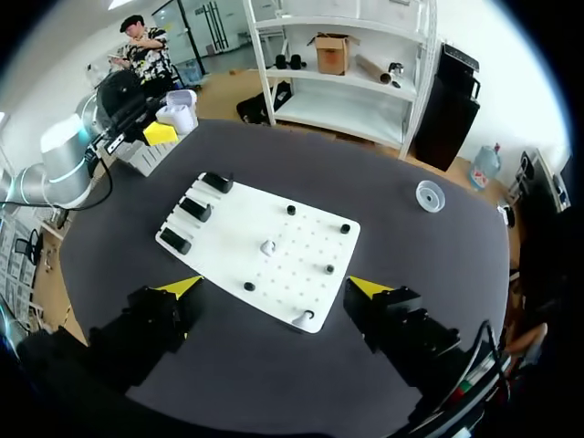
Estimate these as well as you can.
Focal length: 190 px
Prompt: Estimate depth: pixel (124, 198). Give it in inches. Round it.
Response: 14 inches.

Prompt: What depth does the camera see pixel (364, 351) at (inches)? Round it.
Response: 7 inches.

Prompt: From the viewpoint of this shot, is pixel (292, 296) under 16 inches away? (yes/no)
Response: Yes.

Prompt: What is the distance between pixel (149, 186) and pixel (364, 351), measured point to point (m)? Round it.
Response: 0.51 meters.

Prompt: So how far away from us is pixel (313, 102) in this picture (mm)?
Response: 1565 millimeters.

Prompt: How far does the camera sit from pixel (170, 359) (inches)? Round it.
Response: 7 inches.

